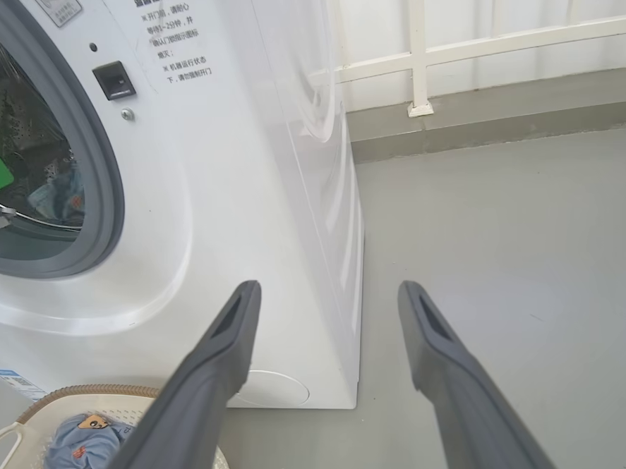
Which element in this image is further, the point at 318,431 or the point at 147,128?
the point at 318,431

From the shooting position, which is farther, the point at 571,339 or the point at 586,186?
the point at 586,186

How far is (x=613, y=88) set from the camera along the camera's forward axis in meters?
0.861

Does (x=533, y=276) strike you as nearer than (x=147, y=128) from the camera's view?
No

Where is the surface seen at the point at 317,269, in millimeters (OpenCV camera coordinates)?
(5, 32, 314)

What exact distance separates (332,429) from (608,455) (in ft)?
1.036

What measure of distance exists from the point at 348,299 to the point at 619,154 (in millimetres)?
777

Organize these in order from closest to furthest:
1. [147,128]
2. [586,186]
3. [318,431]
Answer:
[147,128] < [318,431] < [586,186]

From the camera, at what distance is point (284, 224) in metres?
0.262

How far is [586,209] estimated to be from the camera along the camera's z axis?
66.1 cm

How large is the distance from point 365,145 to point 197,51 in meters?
0.814

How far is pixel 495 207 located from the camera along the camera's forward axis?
2.397ft

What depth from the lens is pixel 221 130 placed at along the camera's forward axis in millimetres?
220

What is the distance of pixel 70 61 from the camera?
22.2 centimetres

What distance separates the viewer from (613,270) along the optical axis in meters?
0.541

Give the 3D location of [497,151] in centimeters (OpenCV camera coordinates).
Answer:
(48.6, -21.6, 89.3)

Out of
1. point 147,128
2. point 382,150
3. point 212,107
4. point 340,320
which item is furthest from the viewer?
point 382,150

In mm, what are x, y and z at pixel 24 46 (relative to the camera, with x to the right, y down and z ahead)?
(-186, -121, 216)

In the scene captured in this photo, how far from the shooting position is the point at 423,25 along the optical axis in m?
0.833

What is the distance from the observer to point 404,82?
973mm

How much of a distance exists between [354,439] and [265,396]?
127mm

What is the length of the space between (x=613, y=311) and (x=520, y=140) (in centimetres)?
56.6

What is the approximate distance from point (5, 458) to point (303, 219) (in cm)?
49.2
